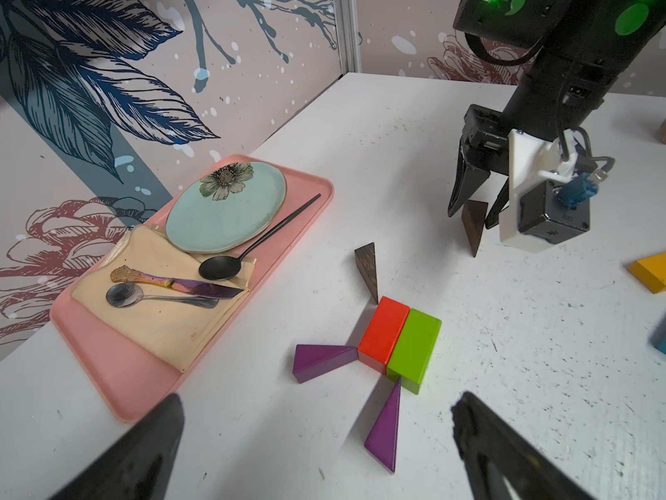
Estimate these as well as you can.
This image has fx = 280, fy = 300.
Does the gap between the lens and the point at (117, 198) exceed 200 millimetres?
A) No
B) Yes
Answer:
B) Yes
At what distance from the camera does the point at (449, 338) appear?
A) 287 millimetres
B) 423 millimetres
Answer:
A) 287 millimetres
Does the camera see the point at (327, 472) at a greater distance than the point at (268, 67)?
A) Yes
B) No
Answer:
B) No
